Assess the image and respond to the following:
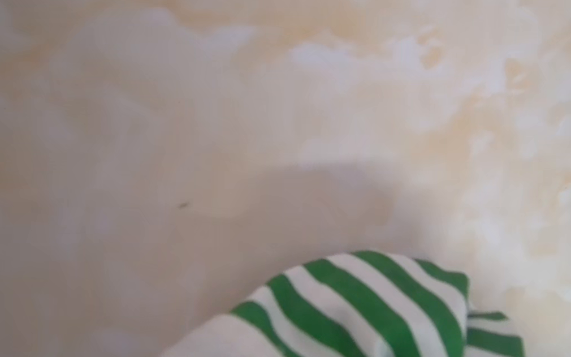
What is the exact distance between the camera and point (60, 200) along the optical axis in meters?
0.08

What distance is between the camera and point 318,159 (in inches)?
3.52

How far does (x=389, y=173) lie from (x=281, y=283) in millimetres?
36

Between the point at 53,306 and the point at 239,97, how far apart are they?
5.2 cm

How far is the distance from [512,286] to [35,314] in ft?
0.38

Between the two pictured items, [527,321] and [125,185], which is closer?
[125,185]

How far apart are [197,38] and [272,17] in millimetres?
16

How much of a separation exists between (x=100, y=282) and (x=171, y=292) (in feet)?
0.04

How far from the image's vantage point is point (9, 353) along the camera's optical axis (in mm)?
79

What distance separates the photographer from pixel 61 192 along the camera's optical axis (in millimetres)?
80

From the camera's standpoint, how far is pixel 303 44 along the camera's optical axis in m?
0.09

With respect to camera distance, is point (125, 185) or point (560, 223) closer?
point (125, 185)

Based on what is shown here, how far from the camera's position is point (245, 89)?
86 mm

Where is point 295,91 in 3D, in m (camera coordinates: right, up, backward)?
(0.003, 0.017, -0.088)

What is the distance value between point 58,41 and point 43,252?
3.5 cm

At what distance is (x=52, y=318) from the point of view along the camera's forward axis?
3.16 inches

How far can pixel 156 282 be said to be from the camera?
83mm

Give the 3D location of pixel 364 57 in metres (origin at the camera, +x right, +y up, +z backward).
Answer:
(0.019, 0.026, -0.091)

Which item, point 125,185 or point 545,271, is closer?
point 125,185

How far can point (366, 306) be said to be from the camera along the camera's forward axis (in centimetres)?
7.5

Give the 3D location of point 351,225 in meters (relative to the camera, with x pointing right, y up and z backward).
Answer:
(0.016, -0.011, -0.091)
